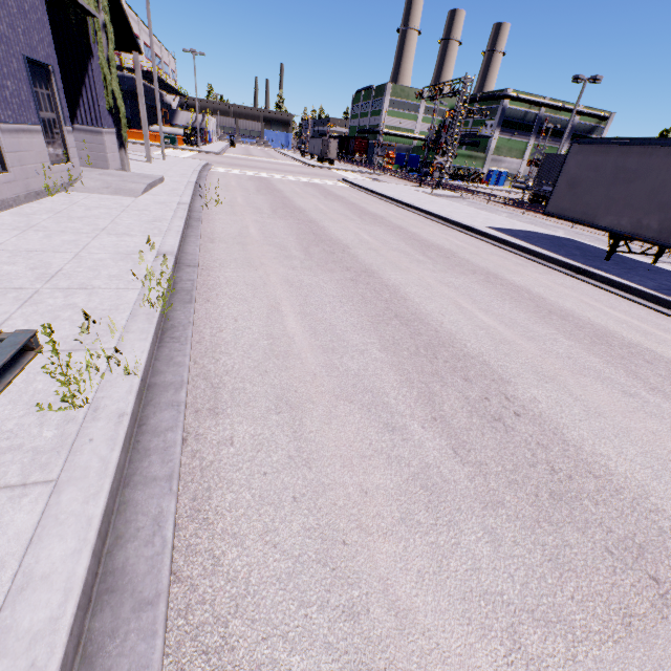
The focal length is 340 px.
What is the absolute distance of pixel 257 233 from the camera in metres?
9.98

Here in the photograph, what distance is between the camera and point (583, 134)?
64.9m

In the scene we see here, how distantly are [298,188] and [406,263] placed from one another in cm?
1484

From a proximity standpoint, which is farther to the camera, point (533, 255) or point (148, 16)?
point (148, 16)

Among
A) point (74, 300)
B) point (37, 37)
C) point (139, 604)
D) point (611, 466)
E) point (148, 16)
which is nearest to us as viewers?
point (139, 604)

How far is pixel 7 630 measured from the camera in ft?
5.24

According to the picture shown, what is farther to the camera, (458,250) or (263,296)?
(458,250)

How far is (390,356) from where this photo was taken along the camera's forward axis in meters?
4.79

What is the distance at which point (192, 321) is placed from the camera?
483cm

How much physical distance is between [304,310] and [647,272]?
12102 millimetres

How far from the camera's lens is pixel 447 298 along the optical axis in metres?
7.20

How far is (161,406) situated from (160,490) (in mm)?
970

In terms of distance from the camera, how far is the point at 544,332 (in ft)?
20.5

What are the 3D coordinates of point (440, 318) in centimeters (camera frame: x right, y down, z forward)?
(196, -32, 623)

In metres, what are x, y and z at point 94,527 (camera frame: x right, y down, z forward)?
(-1.47, 1.17, 2.05)

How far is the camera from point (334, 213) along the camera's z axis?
14797mm

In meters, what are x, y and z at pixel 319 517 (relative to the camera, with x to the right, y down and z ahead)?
(-0.13, 1.40, 2.59)

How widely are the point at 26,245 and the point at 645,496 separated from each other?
9459 millimetres

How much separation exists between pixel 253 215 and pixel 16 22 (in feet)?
23.1

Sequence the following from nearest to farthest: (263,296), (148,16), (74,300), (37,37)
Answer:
(74,300) → (263,296) → (37,37) → (148,16)

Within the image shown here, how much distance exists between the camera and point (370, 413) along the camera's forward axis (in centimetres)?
369

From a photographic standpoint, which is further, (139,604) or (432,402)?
(432,402)

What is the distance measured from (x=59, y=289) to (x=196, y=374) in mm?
2652
